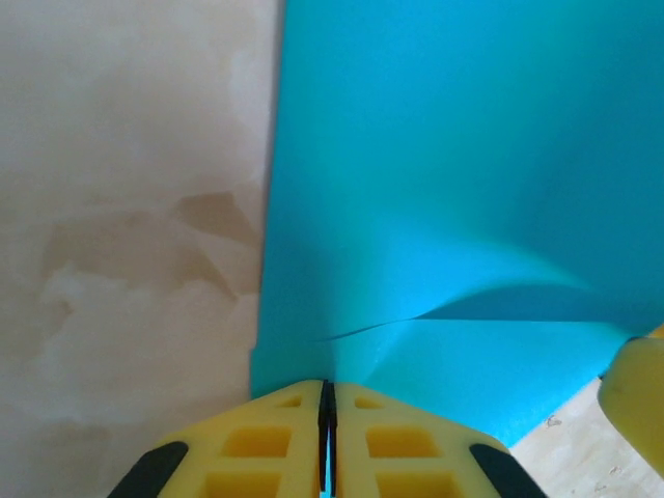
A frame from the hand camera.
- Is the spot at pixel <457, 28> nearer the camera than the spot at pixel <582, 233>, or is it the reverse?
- the spot at pixel <457, 28>
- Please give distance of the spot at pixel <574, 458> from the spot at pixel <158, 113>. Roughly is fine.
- 196 millimeters
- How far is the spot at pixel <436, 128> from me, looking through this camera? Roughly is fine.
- 82 millimeters
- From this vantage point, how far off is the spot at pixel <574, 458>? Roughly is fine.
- 166 millimeters
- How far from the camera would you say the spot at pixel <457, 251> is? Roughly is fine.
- 96 millimeters
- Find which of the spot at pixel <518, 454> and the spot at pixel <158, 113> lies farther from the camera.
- the spot at pixel <518, 454>
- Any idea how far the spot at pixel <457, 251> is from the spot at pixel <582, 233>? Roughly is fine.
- 46 millimeters
